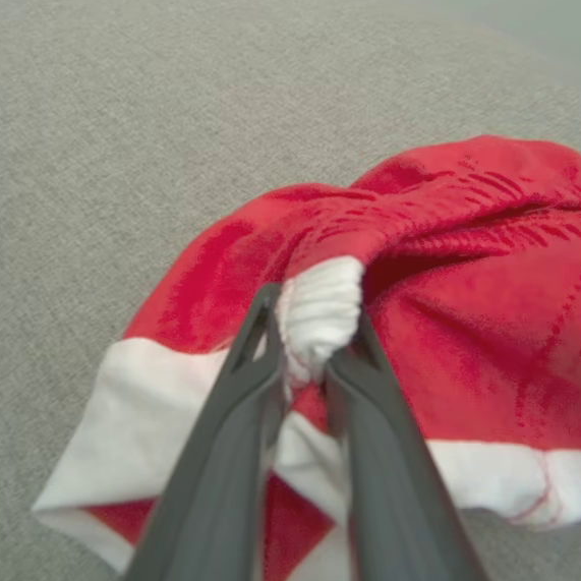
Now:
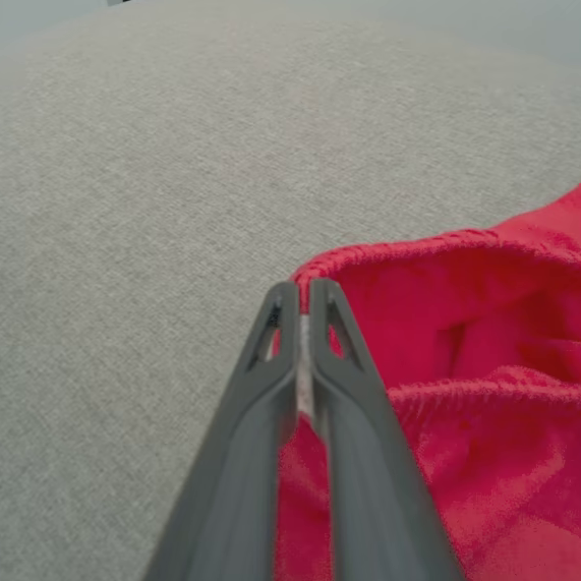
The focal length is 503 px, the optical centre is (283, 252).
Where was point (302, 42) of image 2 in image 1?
[335, 7]
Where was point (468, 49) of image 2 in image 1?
[509, 44]
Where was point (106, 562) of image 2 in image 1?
[45, 560]
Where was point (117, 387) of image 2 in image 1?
[83, 360]
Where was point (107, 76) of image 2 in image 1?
[118, 10]
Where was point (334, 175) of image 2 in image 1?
[353, 158]
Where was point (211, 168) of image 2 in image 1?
[219, 129]
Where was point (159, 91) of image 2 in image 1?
[173, 34]
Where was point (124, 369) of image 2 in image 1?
[94, 342]
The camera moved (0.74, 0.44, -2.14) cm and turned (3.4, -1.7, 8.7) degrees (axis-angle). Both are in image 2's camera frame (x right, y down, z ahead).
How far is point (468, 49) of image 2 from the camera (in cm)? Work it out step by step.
In image 1: (509, 44)
Lens distortion: small
Corrected for the turn = (509, 44) rotated by (-3.4, 1.7, -8.7) degrees = (490, 43)
Shift in x = 490 - 468 = 22 px
Pixels from centre = 490 - 283 = 207 px
Depth = (focal length * move right - pixels from centre * move ahead) / shift = (503 * 0.74 - 207 * (-2.14)) / 22 = (372.22 - (-442.98)) / 22 = 815.2 / 22 = 37.1 cm
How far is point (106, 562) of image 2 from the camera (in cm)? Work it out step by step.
In image 1: (45, 560)
Lens distortion: too large to triangulate
Depth: about 14.6 cm
